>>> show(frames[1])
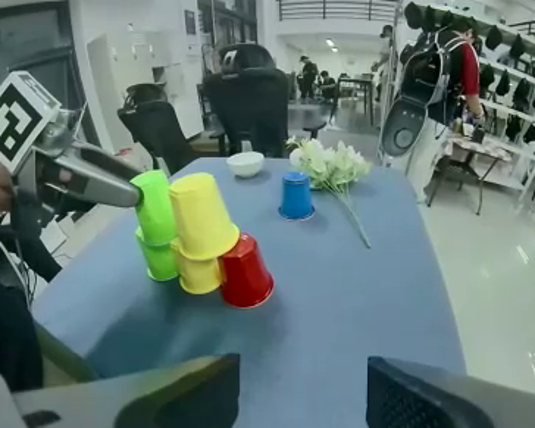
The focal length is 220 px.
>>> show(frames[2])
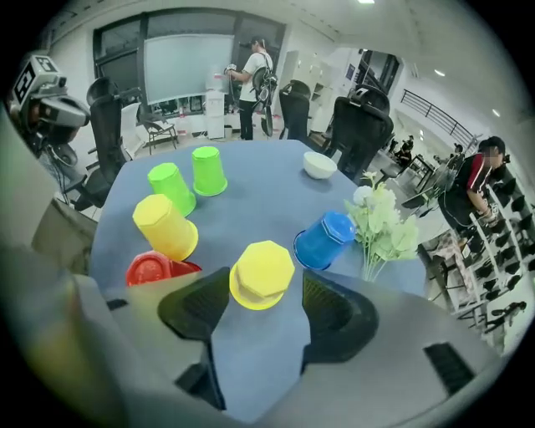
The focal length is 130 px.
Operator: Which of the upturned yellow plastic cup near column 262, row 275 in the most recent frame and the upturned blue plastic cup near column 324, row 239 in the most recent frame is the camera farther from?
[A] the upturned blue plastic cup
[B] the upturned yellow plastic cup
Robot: A
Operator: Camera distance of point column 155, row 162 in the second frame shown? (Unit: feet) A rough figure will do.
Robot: 1 ft
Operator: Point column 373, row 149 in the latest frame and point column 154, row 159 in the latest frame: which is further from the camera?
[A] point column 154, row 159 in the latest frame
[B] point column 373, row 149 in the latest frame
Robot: B
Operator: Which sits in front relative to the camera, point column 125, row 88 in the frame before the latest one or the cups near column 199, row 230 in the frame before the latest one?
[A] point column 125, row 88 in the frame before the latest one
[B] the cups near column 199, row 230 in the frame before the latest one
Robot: B
